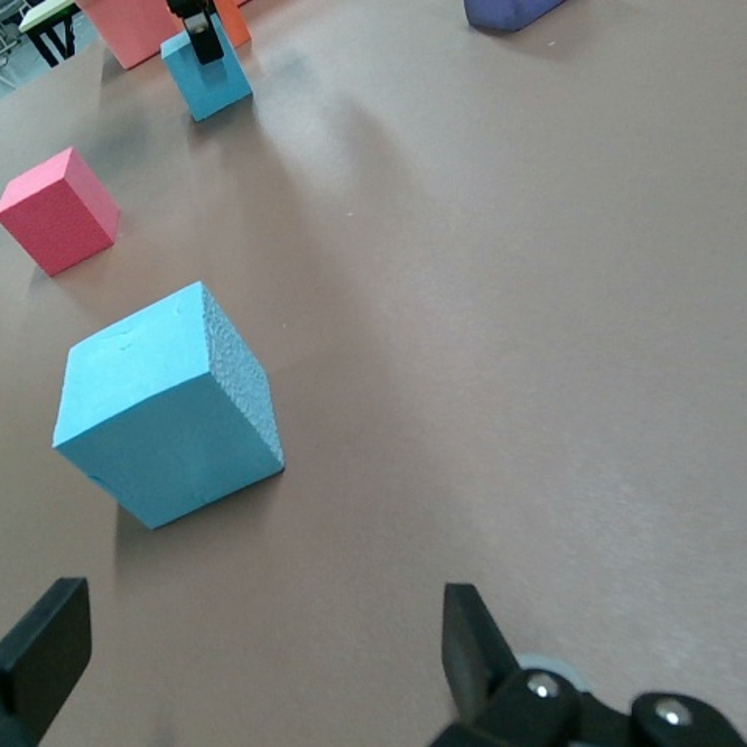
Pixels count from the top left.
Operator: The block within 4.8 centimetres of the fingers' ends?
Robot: no
